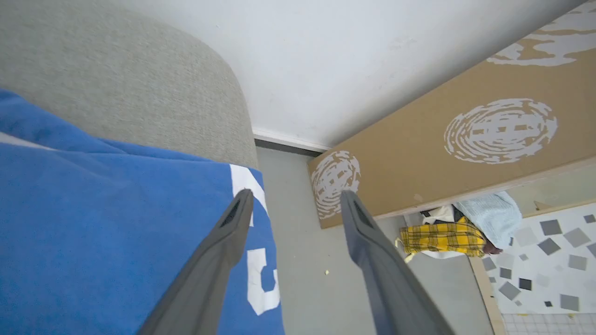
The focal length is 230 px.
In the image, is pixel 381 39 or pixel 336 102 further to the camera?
pixel 336 102

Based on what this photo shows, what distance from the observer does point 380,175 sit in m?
0.57

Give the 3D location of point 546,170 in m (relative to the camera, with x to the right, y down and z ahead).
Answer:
(0.371, 0.006, 0.322)

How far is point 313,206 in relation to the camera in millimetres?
755

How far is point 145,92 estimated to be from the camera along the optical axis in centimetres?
21.2

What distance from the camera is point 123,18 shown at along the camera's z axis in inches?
9.31

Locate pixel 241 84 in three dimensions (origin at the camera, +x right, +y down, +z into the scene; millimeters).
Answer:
(-114, -170, 474)

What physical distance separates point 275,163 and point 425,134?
43.2 cm

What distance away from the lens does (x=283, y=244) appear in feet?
2.09

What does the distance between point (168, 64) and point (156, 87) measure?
0.04m

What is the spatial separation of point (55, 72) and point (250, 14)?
0.26 metres

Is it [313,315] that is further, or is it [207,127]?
[313,315]

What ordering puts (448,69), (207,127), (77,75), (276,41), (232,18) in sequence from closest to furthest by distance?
1. (77,75)
2. (207,127)
3. (232,18)
4. (276,41)
5. (448,69)

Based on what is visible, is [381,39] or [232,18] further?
[381,39]

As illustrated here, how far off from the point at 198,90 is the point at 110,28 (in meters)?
0.10

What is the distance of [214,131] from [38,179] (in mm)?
141

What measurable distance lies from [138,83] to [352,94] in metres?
0.45

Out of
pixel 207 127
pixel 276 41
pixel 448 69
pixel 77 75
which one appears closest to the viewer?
pixel 77 75

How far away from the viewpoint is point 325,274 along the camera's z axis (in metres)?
0.68

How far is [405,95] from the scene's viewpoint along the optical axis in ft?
1.90

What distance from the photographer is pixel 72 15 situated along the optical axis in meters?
0.20

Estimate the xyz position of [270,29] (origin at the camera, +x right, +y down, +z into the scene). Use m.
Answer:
(-0.042, -0.224, 0.370)

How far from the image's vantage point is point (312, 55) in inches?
16.94
